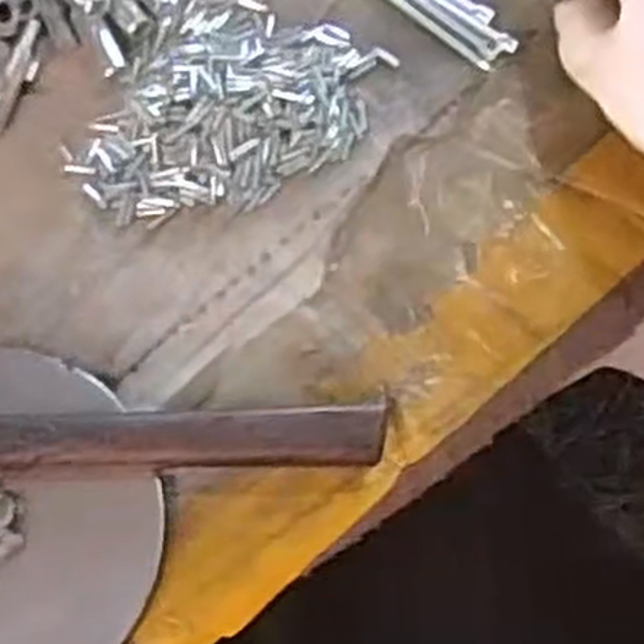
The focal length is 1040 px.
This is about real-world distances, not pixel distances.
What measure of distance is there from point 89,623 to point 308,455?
9.4cm

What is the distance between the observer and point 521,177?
400 mm

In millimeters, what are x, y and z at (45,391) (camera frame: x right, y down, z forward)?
(-99, 25, 369)

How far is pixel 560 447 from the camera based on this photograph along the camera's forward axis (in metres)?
0.950

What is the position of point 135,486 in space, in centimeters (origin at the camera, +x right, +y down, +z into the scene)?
(-6.4, 5.7, 35.3)

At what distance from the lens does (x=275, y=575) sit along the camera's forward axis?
35.3 cm

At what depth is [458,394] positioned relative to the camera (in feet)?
1.221

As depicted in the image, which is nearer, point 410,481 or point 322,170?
point 410,481

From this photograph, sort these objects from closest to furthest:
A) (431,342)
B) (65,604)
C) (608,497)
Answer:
(65,604) < (431,342) < (608,497)

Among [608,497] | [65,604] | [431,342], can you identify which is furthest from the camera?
[608,497]

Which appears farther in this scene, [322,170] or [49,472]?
[322,170]

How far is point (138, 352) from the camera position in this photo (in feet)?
1.241

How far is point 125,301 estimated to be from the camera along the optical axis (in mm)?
386

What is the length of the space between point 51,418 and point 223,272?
83 millimetres

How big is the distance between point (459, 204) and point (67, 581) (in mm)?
197

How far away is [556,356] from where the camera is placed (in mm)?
375

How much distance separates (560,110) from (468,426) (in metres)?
0.130

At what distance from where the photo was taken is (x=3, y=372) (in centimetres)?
37.0

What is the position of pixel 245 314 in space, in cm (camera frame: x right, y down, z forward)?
(-2.8, -0.3, 38.4)

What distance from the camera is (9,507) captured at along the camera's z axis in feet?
1.153

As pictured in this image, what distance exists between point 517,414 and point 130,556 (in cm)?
14.6

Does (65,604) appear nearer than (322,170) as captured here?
Yes

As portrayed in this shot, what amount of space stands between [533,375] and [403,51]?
5.45 inches
